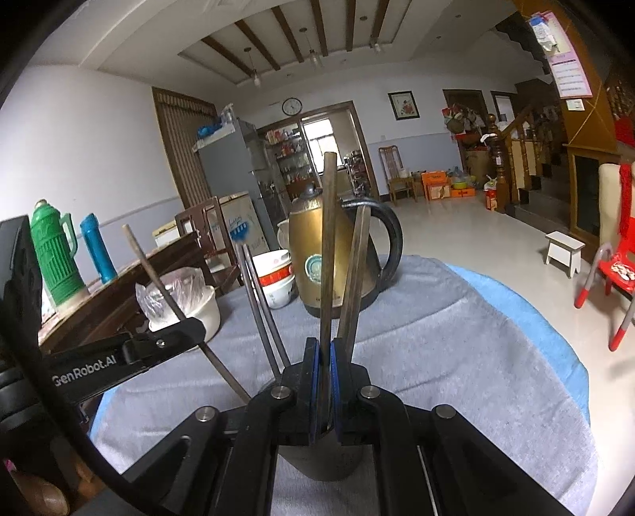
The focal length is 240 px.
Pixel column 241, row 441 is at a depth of 2.2 in.
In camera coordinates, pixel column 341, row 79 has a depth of 132.4 in.
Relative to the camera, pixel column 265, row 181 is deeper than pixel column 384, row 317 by 102.1 in.
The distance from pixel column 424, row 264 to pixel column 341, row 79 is 182.3 in.
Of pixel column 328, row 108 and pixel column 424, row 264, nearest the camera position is pixel column 424, row 264.
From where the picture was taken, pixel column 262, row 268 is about 19.1 in away.
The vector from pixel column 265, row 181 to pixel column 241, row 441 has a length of 130.5 in.
